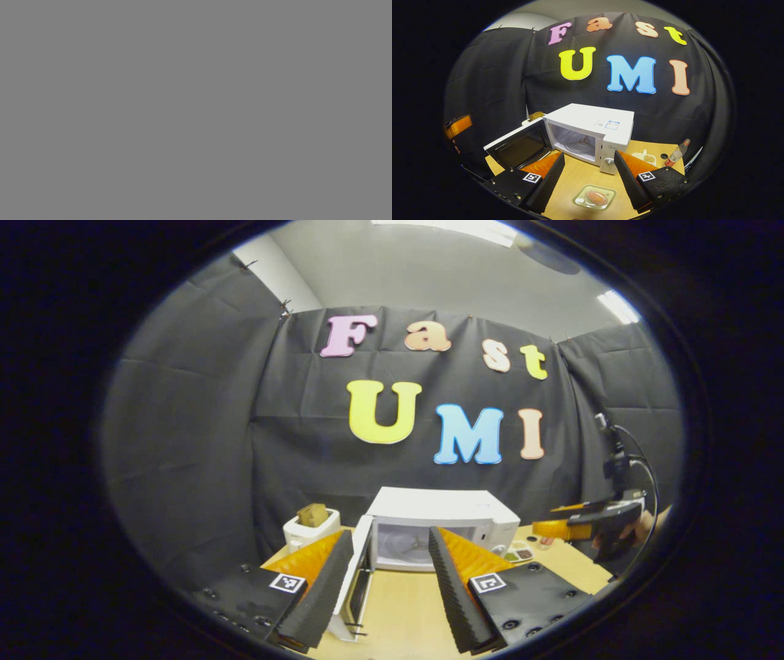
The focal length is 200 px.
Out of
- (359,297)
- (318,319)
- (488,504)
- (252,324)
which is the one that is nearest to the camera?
(488,504)

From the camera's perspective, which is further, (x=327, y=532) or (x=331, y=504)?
(x=331, y=504)

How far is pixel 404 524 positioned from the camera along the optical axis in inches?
18.29

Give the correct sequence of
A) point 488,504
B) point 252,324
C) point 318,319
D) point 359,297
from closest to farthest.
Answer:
1. point 488,504
2. point 252,324
3. point 318,319
4. point 359,297

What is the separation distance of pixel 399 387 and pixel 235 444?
2.759ft

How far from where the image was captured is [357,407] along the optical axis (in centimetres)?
88.8

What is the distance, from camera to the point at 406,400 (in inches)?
36.06

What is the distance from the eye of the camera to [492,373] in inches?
36.83

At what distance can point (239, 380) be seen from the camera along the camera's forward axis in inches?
25.62

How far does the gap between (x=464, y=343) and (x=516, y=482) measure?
36.47 inches

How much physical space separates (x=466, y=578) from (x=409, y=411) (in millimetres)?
884

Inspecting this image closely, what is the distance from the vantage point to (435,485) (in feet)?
2.930

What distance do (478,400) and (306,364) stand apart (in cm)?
93.3

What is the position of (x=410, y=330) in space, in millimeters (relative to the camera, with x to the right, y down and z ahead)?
(104, -739, 944)

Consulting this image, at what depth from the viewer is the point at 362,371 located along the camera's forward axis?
0.919 metres

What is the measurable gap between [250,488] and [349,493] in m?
0.517

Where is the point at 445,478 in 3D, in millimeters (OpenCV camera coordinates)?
(251, 184, 898)

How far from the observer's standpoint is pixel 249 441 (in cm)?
77.5

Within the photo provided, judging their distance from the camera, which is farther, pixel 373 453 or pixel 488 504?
pixel 373 453

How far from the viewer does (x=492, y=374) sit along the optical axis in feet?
3.068

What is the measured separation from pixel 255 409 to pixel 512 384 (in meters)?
1.411

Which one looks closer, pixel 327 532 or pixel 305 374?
pixel 327 532

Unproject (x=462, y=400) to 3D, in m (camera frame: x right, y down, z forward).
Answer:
(0.360, -0.257, 0.927)
